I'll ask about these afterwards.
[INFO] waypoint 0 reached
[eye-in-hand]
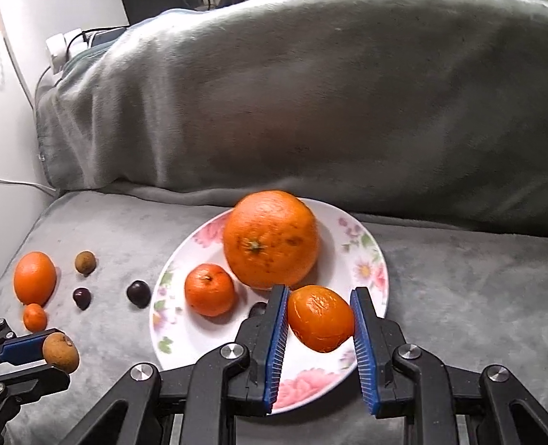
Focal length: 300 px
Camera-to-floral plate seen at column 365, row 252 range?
Approx. 204 mm.
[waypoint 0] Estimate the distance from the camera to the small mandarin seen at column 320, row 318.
Approx. 103 mm.
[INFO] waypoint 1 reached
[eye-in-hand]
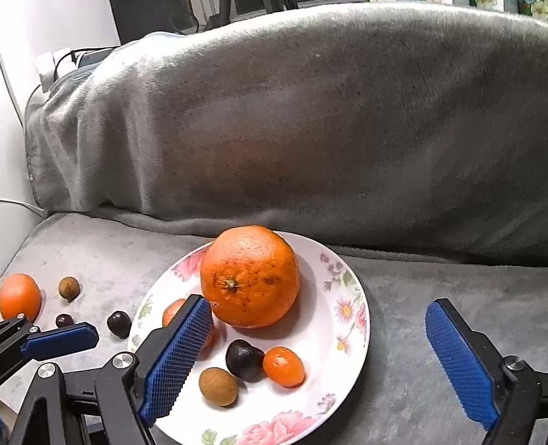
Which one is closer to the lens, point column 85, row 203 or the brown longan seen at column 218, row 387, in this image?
The brown longan seen at column 218, row 387.
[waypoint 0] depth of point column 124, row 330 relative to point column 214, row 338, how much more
Approx. 32 mm.
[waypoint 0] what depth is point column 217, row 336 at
Approx. 215 mm.
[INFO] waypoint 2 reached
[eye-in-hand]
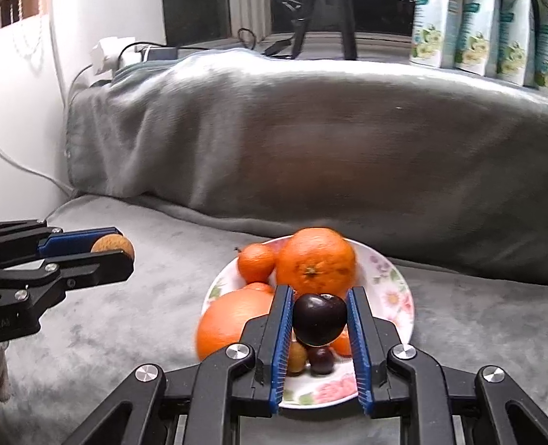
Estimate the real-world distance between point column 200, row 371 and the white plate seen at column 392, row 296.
Approx. 209 mm.
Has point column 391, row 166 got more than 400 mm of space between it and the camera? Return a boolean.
False
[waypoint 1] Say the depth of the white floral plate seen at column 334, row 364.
Approx. 164 mm.
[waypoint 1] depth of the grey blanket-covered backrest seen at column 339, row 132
Approx. 190 mm.
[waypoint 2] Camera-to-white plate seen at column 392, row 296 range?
Approx. 240 mm.
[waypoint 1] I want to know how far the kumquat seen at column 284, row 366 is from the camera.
Approx. 171 mm.
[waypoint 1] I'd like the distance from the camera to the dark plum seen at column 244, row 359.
Approx. 180 mm.
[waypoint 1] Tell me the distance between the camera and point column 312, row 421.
Approx. 133 mm.
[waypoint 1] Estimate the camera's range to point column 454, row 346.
Approx. 79 mm.
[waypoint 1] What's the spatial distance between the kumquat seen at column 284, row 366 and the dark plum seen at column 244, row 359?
Approx. 27 mm.
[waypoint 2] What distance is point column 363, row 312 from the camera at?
Approx. 99 mm.
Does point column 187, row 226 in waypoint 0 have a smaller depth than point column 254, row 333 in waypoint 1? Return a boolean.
False
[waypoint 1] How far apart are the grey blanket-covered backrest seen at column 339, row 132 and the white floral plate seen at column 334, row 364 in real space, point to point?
Approx. 150 mm.
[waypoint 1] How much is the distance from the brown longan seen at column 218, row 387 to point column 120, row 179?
Approx. 289 mm.
